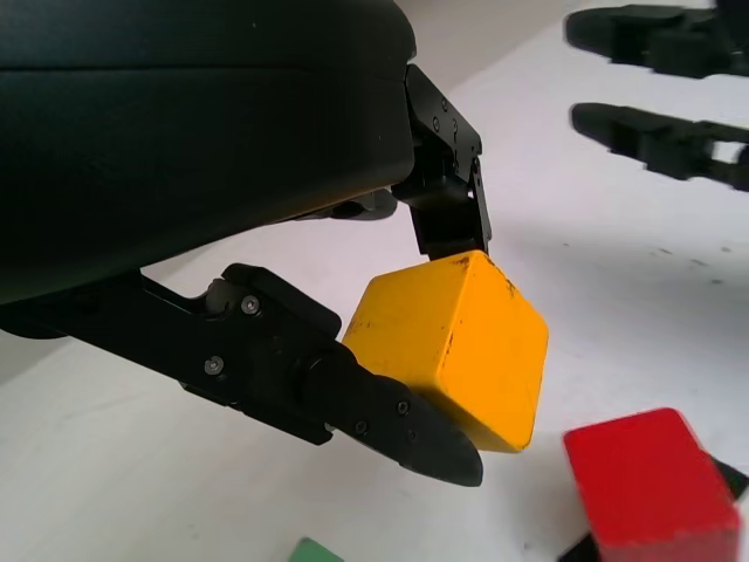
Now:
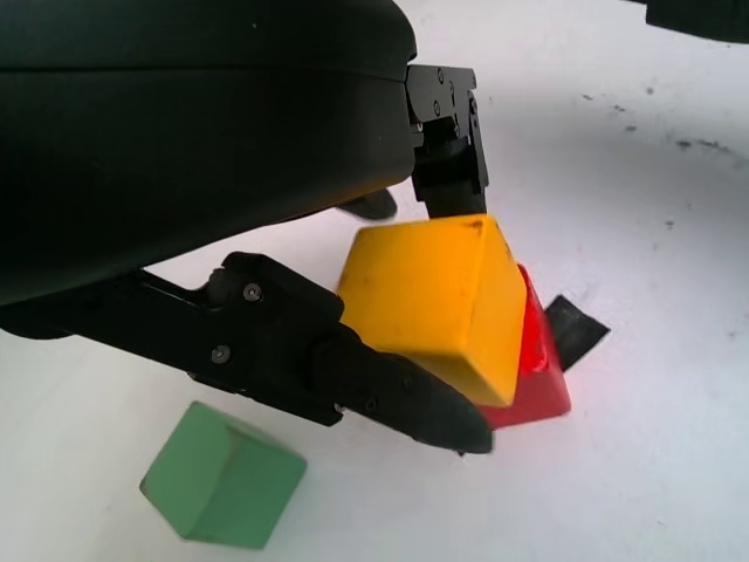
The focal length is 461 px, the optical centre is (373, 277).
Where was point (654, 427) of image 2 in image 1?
out of view
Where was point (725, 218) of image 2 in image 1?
out of view
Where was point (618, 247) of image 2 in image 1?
[737, 397]
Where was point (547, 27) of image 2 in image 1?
[606, 186]
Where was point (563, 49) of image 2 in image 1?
[627, 206]
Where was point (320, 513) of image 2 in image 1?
out of view
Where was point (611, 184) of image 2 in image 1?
[710, 333]
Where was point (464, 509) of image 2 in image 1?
out of view
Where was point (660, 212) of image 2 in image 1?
out of view
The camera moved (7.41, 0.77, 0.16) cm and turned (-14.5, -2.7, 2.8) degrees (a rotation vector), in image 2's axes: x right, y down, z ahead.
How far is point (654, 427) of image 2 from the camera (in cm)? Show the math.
Match in image 1: out of view, so can't triangulate
Estimated depth ≈ 18.2 cm
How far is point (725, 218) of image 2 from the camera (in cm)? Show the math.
Match in image 1: out of view, so can't triangulate
Estimated depth ≈ 20.8 cm
